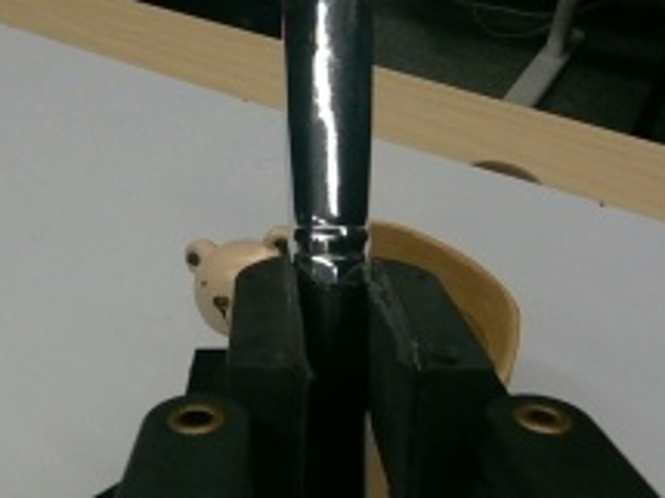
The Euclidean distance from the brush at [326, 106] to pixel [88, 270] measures 23.7 centimeters.
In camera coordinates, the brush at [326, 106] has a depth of 8.8 centimeters.
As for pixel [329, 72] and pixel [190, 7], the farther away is pixel [190, 7].
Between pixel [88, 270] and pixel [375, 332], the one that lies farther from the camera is pixel [88, 270].
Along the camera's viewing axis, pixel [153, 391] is 25.3 centimeters out.
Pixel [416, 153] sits 35.7 centimeters from the camera.
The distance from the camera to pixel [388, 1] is 195.5 centimeters.
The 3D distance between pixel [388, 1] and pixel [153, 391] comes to 187.6 centimeters.
